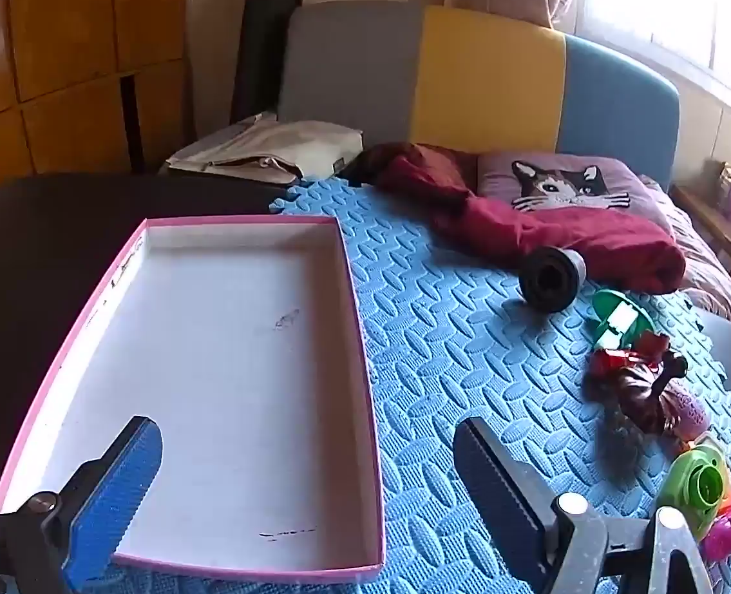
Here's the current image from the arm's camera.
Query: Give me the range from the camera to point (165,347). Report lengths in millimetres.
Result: 243 millimetres
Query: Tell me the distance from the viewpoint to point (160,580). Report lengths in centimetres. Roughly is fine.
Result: 13 centimetres
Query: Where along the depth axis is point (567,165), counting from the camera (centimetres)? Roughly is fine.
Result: 77 centimetres
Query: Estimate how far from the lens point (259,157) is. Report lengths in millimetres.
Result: 608 millimetres
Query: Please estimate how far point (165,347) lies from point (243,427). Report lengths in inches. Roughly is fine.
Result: 3 inches
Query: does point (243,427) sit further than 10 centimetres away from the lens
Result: yes
